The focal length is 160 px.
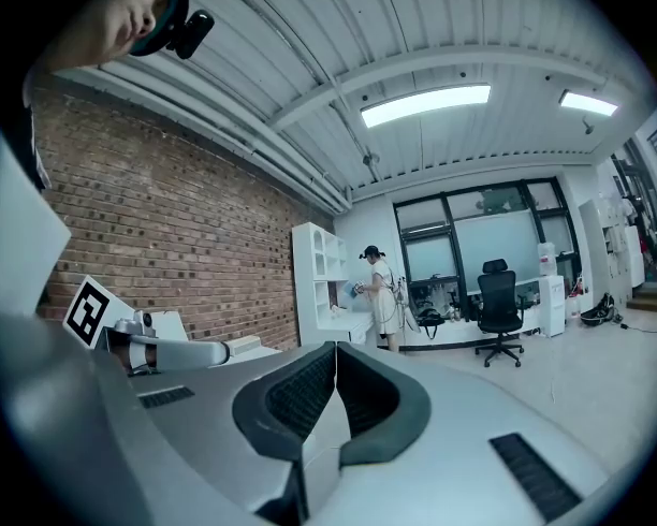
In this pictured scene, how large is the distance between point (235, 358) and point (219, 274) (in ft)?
2.106

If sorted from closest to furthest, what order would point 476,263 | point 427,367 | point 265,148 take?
point 427,367, point 265,148, point 476,263

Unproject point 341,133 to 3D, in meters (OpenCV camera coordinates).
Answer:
(0.152, -1.612, 1.688)

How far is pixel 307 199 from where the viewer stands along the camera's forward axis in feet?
8.058

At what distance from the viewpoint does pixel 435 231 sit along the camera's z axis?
251.2cm

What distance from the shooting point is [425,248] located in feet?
8.678

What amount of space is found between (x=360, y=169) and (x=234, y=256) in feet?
7.495

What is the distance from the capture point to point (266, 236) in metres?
1.651

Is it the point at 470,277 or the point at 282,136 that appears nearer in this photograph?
the point at 282,136

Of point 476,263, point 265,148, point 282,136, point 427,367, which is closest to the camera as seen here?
point 427,367

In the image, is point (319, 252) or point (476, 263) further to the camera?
point (476, 263)

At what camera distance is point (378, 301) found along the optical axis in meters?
1.995

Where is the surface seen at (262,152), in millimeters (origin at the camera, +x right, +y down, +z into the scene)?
(-724, -1185, 1488)

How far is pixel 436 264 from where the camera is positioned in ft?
8.272

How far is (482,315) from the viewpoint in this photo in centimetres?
159.1

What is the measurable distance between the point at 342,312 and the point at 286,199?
180.4 cm

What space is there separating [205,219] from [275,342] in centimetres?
130.1

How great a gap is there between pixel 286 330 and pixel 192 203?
1479 millimetres

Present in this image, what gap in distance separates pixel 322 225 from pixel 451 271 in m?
2.392

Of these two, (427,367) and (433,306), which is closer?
(427,367)

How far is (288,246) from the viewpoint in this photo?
1.927 meters

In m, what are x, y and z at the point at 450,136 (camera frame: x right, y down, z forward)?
(1.678, -1.767, 1.554)

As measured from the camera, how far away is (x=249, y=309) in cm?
134.5
